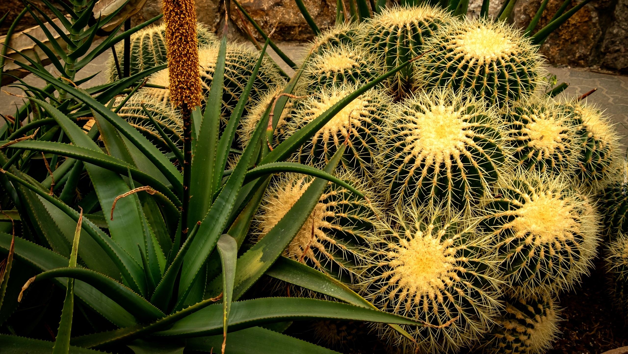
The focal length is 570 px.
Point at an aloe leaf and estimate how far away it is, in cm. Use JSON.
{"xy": [275, 314], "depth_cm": 100.7}
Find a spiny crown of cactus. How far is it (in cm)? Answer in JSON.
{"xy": [432, 278], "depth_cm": 119.6}
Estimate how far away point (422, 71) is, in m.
1.624
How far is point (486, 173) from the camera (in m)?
1.338
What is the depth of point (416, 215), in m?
1.306
